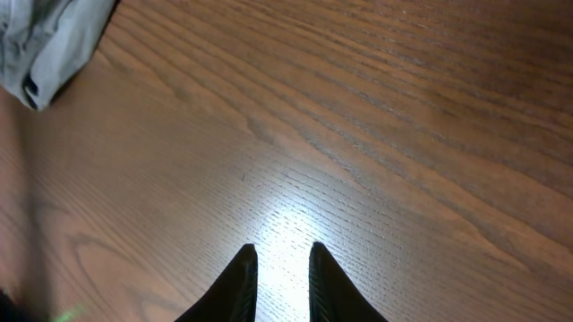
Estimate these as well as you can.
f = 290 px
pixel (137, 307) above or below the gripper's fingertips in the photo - Below
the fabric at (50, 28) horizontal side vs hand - Left
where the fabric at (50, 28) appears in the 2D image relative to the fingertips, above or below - Above
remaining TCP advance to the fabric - 9.3 inches
